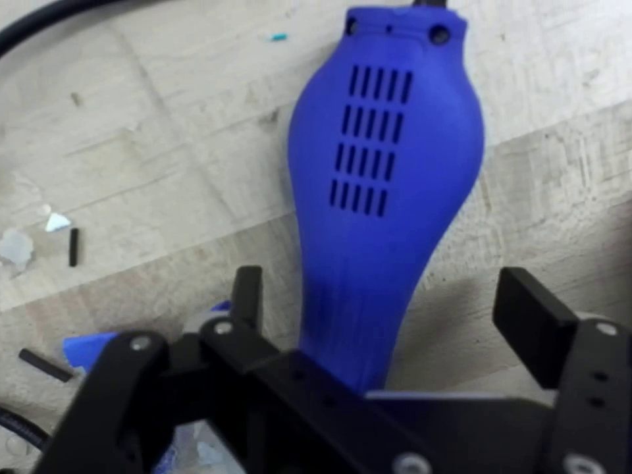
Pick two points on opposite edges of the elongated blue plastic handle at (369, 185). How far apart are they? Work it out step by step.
Actual size ≈ 5.1 cm
Endpoints: (288, 148), (450, 222)
Apparent size = √((450 − 288)² + (222 − 148)²) = 178 px
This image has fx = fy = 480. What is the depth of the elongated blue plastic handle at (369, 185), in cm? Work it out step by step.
Distance = focal length × actual size / apparent size = 480 × 5.1 / 178 = 13.8 cm
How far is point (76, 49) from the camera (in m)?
0.149
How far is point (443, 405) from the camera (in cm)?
9.4
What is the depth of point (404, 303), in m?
0.146
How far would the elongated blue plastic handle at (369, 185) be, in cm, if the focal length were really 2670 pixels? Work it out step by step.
Distance = focal length × actual size / apparent size = 2670 × 5.1 / 178 = 76.5 cm
